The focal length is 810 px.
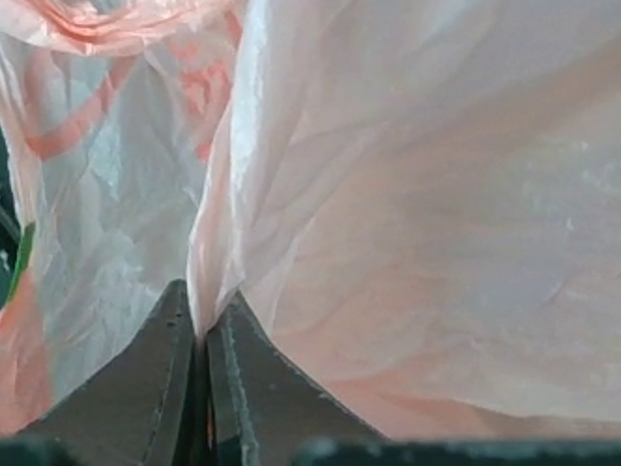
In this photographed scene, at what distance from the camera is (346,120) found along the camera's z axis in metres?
0.225

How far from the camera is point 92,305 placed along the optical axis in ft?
0.911

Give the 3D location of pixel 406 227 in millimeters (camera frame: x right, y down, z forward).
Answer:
(27, -2, 236)

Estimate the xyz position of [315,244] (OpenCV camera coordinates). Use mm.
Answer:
(1, 3, 231)

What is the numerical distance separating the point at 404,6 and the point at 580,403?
11.9cm

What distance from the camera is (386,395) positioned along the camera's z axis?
236 mm

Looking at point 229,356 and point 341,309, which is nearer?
point 229,356

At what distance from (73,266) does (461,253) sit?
132mm

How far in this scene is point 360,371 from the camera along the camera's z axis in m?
0.235

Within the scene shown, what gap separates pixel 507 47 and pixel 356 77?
0.141 ft

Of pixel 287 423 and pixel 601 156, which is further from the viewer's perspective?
pixel 601 156

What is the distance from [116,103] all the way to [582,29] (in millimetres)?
146

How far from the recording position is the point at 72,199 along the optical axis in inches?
10.81

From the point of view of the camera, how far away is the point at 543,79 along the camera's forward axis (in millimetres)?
232

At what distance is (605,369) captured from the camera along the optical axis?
233 mm

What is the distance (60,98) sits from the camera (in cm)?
26.6

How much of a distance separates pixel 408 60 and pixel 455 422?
102mm

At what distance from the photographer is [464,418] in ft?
0.778

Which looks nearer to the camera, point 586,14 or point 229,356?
point 229,356

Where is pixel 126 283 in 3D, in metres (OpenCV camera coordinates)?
(-0.064, 0.017, 0.275)

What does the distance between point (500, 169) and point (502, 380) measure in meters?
0.059
